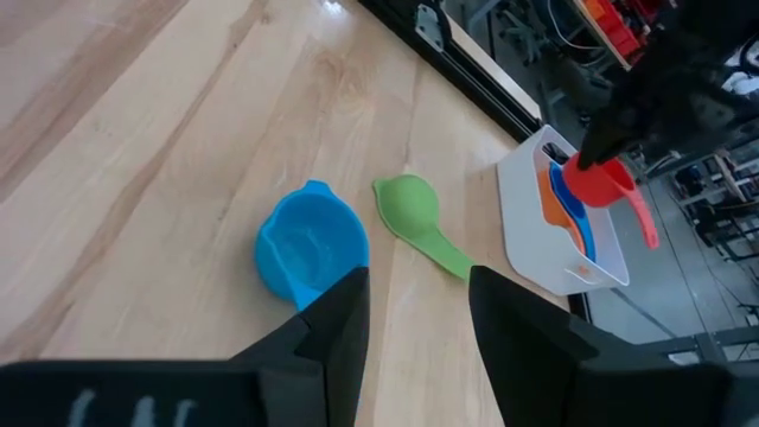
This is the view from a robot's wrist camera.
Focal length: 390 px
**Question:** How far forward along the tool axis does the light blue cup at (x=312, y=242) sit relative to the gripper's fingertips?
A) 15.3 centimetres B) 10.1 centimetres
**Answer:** A)

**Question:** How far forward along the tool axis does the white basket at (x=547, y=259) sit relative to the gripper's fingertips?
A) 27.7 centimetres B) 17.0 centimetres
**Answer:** A)

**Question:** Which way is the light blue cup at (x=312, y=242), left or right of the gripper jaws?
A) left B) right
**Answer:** A)

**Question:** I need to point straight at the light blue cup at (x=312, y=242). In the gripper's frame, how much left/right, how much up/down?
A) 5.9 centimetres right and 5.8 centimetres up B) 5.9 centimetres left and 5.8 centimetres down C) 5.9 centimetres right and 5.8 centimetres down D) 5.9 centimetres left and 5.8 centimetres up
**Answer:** B)

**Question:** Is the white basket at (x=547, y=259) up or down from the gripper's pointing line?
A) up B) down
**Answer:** B)

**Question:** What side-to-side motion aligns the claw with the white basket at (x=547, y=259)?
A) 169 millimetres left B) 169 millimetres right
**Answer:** B)

